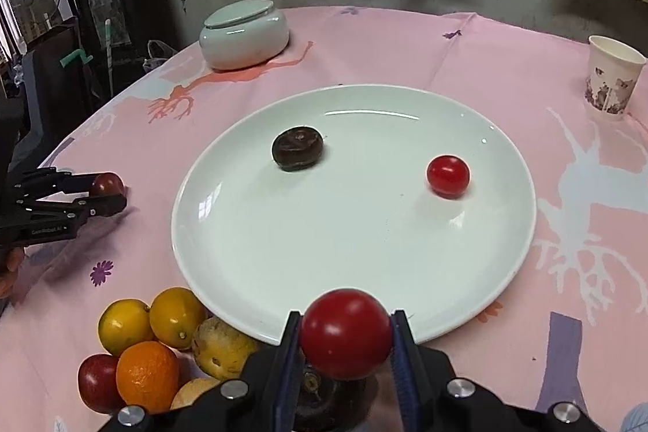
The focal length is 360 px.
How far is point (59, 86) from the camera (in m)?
1.28
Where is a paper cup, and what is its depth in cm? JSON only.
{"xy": [614, 67], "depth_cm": 26.4}
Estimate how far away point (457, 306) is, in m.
0.18
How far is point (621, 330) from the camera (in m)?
0.17
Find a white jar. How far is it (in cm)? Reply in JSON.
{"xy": [245, 33], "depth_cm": 42.3}
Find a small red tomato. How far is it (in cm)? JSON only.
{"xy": [345, 335], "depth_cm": 10.0}
